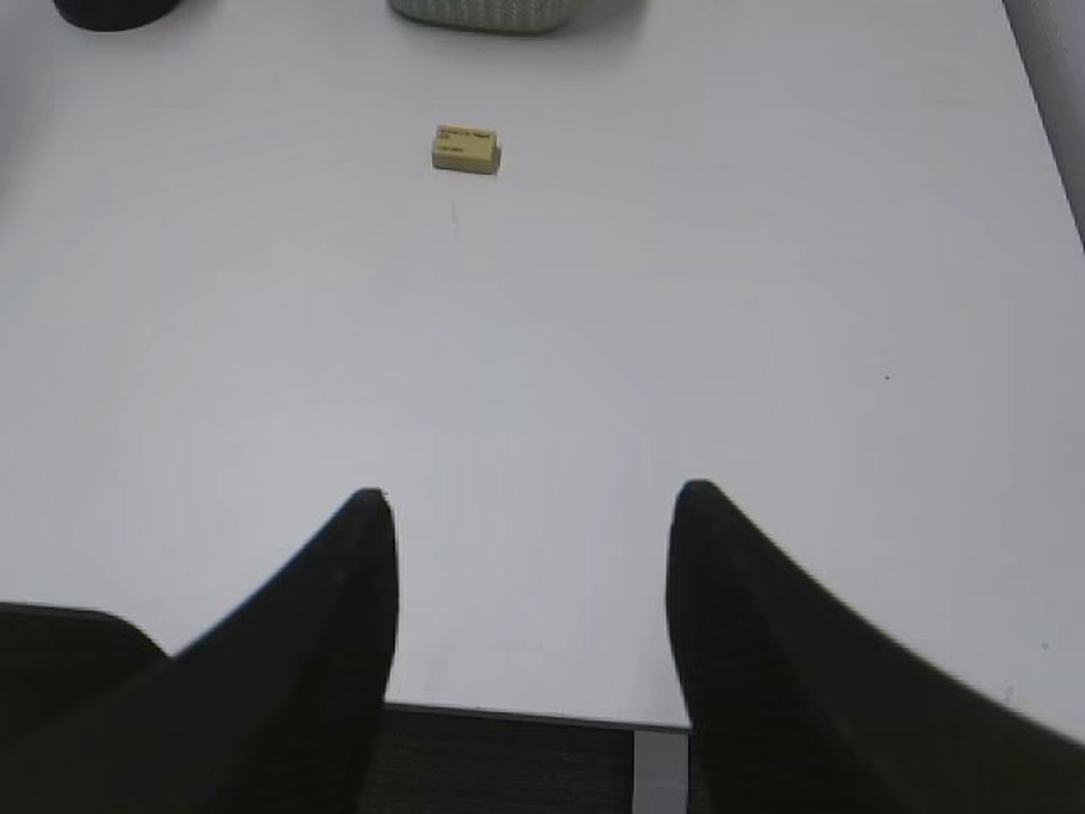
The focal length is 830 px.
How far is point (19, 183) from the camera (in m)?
0.426
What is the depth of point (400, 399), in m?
0.369
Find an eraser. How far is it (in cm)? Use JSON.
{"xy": [461, 148], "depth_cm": 43.4}
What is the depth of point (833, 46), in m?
0.492
